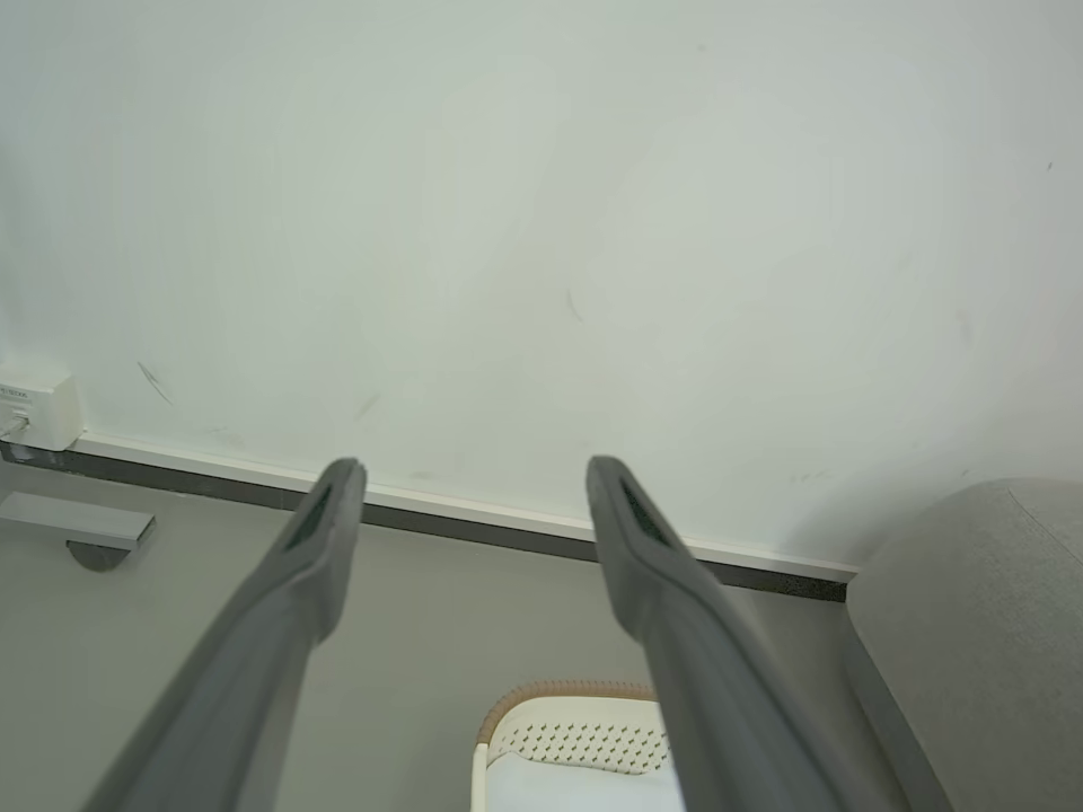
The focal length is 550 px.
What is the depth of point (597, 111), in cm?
49.6
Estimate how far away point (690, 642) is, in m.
0.07
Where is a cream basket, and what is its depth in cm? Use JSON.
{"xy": [574, 739], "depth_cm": 49.3}
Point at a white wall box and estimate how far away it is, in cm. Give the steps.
Location: (31, 404)
Edges: (31, 359), (31, 446)
Apparent span = 446 - 359 = 87 px
Actual span: about 10.9 cm
Distance from the camera = focal length * actual span / apparent span = 550 * 10.9 / 87 = 68.9 cm
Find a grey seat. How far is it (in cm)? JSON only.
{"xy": [1013, 619], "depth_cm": 46.8}
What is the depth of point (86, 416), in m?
0.72
